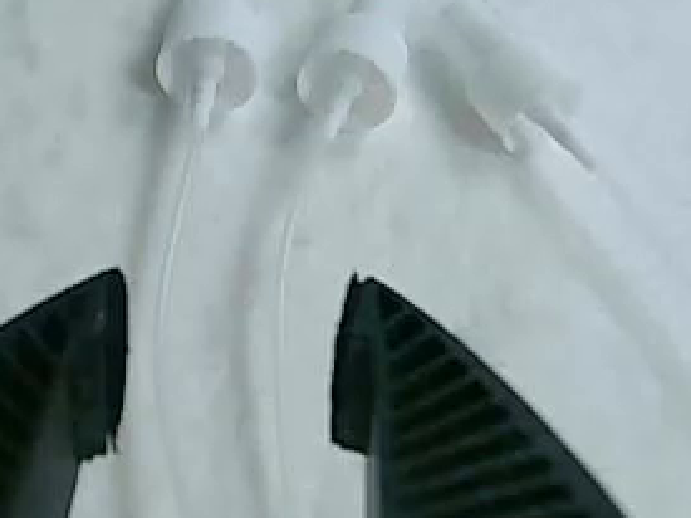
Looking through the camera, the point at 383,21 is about 10.7 inches away.
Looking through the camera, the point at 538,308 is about 10.2 inches away.
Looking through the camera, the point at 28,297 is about 8.8 inches away.
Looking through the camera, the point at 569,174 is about 11.1 inches away.
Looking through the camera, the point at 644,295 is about 10.6 inches away.
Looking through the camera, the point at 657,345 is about 10.3 inches away.
